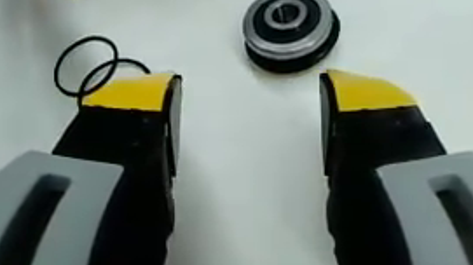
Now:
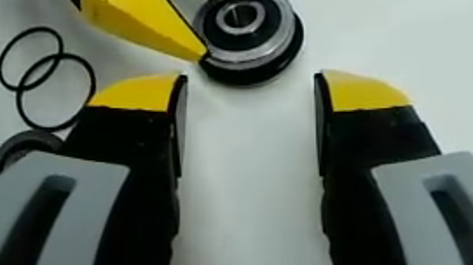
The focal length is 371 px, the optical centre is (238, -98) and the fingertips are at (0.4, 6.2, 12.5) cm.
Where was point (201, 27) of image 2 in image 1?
[251, 23]
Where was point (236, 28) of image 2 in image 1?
[281, 24]
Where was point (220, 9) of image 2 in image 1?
[268, 7]
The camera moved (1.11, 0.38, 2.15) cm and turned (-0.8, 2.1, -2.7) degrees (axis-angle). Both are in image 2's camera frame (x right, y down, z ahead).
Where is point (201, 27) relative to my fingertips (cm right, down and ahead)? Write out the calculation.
Match in image 1: (251, 23)
Lens distortion: small
Without the rotation = (251, 23) rotated by (0.8, -2.1, 2.7) degrees = (232, 17)
Disparity in x = 232 - 201 = 31 px
Pixels from centre = 232 - 238 = -6 px
Depth = (focal length * move right - pixels from centre * move ahead) / disparity = (371 * 1.11 - (-6) * 2.15) / 31 = (411.81 - (-12.9)) / 31 = 424.71 / 31 = 13.7 cm
Right of the camera ≈ -1.4 cm
Down from the camera ≈ 4.8 cm
From the fingertips = (right, down, depth) - fingertips = (-1.4, 4.8, 13.7) - (0.4, 6.2, 12.5) = (-1.8, -1.4, 1.2) cm
Would closing now pinch that exact spot? maybe
